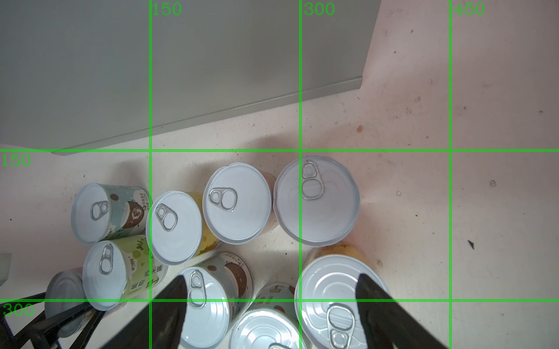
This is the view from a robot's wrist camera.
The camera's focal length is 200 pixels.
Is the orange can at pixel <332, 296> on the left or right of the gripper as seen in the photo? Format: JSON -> {"result": "right"}
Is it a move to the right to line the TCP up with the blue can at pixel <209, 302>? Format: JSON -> {"result": false}
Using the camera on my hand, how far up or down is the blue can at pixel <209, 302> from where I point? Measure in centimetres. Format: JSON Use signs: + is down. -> {"down_cm": 10.4}
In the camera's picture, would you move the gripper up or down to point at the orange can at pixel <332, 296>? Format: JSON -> {"result": "down"}
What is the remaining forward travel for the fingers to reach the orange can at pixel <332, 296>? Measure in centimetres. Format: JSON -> {"result_cm": 3.9}
